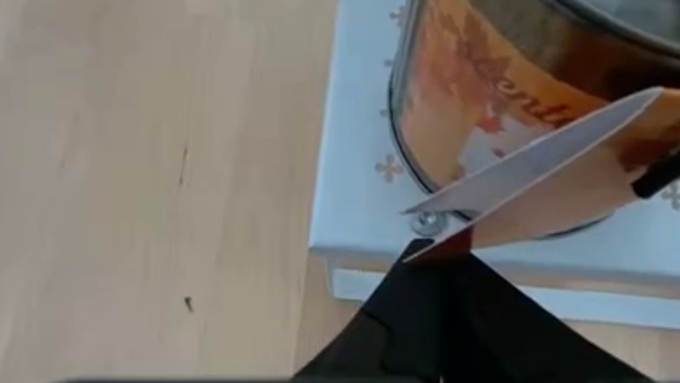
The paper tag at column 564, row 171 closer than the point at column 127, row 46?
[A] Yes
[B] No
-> [A]
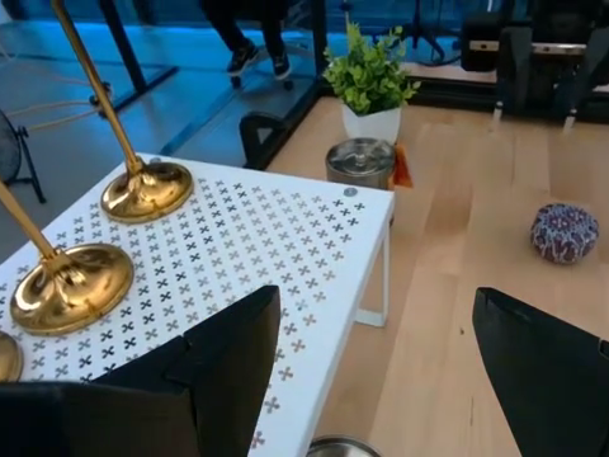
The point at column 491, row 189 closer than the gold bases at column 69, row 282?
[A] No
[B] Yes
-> [A]
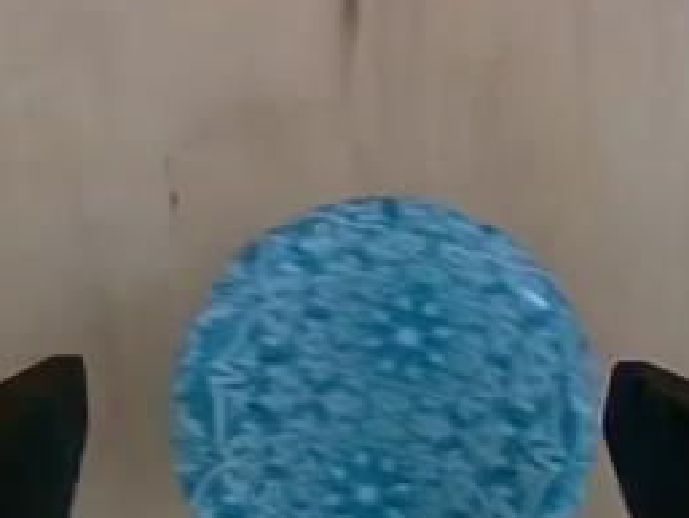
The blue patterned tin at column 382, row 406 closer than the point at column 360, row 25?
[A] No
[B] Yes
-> [B]
